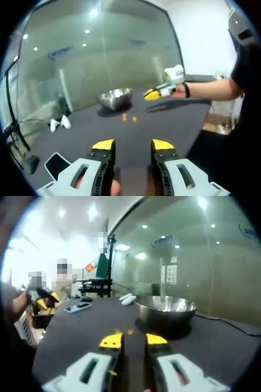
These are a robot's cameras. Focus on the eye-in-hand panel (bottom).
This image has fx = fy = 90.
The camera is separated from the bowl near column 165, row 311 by 0.169 metres.
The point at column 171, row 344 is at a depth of 0.173 metres.
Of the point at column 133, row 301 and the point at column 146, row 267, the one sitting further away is the point at column 146, row 267.
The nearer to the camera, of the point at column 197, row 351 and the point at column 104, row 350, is the point at column 104, row 350.
